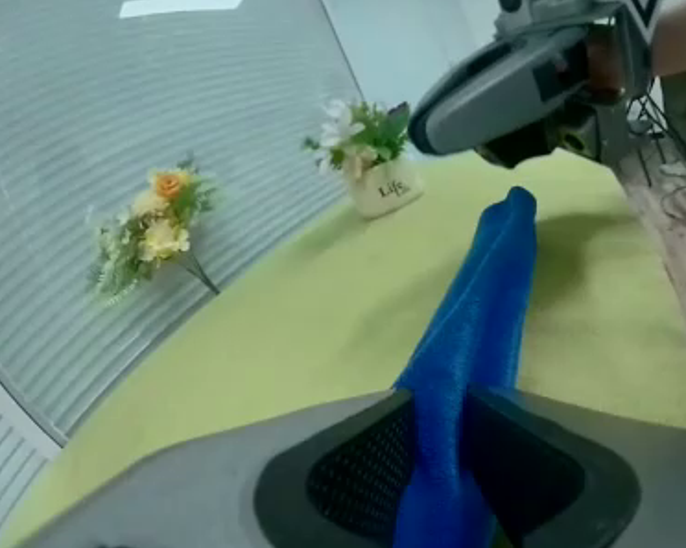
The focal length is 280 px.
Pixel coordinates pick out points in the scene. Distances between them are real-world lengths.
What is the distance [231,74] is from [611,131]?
0.711 metres

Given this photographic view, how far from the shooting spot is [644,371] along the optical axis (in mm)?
71

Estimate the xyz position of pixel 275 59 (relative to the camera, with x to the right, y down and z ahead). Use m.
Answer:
(-0.206, -0.533, 0.624)

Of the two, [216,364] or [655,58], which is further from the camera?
[216,364]

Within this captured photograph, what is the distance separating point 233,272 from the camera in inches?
22.50

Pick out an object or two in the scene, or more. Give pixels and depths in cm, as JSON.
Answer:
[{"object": "blue cloth", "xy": [489, 292], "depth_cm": 12.4}]

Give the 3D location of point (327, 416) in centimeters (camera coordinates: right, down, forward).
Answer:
(-0.7, 4.6, 8.9)

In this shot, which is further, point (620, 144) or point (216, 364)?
point (216, 364)

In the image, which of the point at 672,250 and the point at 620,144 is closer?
the point at 620,144

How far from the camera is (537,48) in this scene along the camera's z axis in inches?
3.45

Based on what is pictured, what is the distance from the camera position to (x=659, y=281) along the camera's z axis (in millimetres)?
91

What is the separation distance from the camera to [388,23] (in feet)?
3.181

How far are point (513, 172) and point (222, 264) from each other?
545 mm

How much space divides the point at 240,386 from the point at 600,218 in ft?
1.095

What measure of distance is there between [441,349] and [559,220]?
17.6cm

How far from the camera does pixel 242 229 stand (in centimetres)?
58.9

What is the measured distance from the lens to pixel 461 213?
30.8 centimetres

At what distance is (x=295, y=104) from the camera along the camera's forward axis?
0.674 metres
